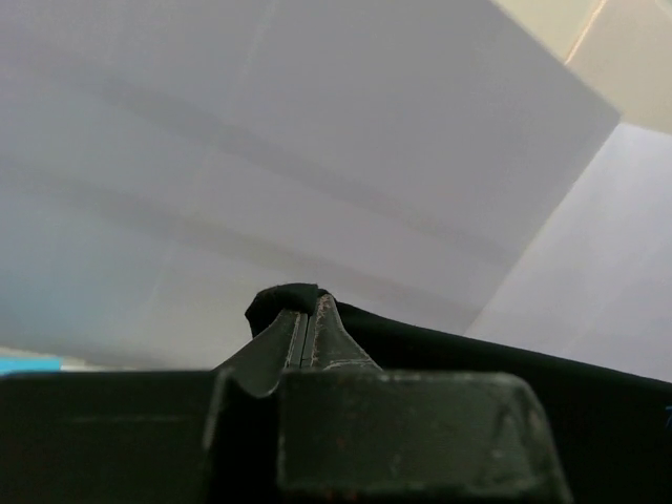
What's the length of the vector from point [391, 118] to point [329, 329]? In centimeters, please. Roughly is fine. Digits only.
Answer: 75
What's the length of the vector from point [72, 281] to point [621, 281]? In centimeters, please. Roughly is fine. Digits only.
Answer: 110
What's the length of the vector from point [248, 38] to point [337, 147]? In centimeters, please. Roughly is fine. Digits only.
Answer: 24
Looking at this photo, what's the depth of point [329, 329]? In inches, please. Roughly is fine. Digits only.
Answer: 4
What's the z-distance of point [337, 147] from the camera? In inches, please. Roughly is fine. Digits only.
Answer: 31
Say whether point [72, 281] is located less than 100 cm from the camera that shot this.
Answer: yes
